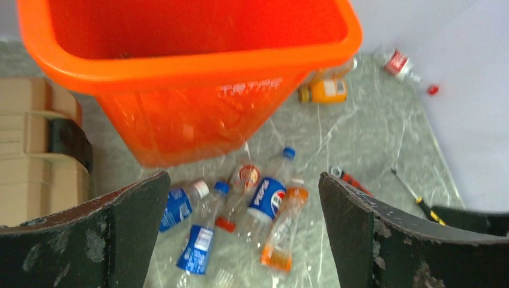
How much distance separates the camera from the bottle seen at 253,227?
Approx. 50.5 cm
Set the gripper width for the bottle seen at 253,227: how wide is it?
Approx. 5.6 cm
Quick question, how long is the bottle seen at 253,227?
Approx. 22.6 cm
